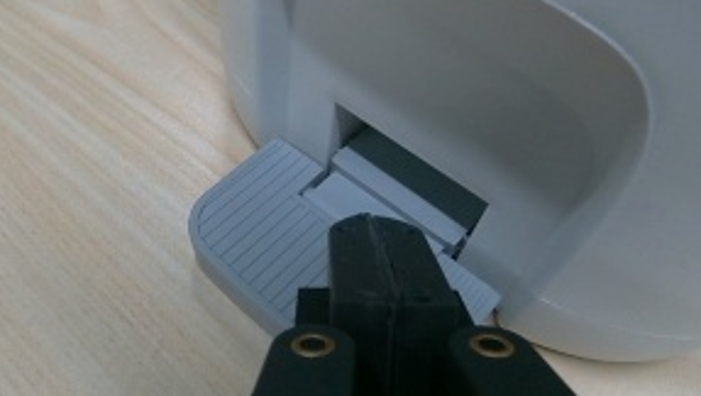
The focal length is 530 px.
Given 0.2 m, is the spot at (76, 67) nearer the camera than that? yes
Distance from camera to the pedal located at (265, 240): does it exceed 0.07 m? yes
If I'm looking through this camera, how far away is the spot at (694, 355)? Close to 0.132 m.
